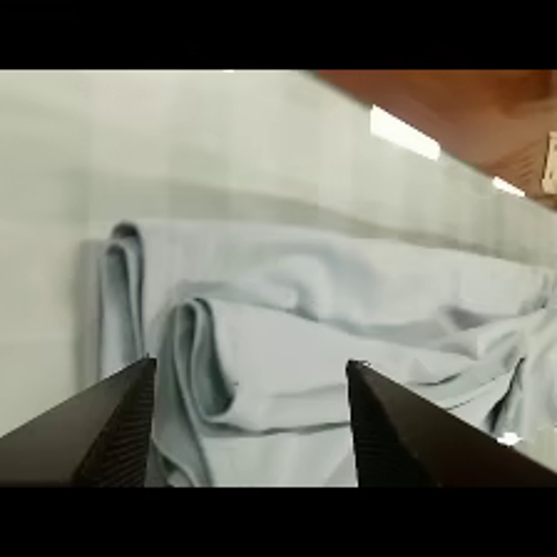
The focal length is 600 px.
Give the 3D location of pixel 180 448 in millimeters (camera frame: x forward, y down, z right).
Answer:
(254, 69, -34)

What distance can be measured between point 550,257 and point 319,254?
0.555 m

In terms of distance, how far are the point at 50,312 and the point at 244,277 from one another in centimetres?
10.6

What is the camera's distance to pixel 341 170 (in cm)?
36.5

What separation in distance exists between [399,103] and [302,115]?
0.436 ft

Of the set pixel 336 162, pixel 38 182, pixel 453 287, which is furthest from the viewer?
pixel 453 287

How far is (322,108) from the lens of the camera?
1.130 feet

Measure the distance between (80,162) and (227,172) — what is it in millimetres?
82

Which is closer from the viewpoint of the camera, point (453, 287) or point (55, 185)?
point (55, 185)

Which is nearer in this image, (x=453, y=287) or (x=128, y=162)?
(x=128, y=162)

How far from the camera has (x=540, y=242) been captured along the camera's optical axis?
0.745 m

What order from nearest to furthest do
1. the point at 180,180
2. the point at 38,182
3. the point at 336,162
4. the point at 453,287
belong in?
1. the point at 38,182
2. the point at 180,180
3. the point at 336,162
4. the point at 453,287

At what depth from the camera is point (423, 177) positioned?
462mm

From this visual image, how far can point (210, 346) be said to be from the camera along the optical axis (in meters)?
0.262

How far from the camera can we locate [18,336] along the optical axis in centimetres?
20.3

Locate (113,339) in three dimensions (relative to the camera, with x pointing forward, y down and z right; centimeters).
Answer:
(23.4, 2.0, -5.7)

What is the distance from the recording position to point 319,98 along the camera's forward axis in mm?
341

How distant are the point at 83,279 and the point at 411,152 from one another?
0.299 m

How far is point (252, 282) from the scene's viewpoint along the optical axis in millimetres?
298

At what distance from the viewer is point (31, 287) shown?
0.206 metres

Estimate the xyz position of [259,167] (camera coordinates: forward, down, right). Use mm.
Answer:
(302, -61, 0)

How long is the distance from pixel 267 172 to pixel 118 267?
0.108 metres

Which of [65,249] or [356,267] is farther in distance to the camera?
[356,267]
